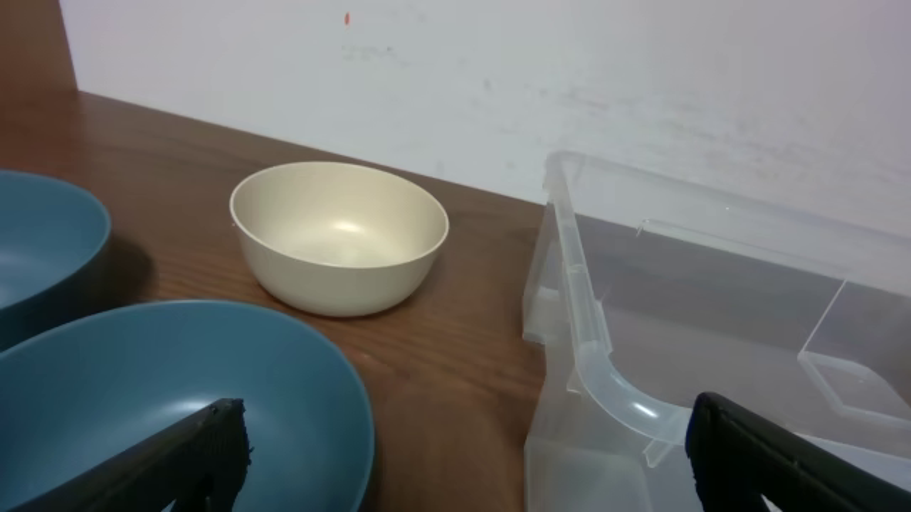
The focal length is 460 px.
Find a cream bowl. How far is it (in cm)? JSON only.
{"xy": [343, 228], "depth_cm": 43.9}
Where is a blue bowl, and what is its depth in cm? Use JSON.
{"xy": [111, 376], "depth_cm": 24.1}
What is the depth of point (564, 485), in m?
0.242
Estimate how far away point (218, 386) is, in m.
0.267
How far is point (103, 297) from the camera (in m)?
0.320
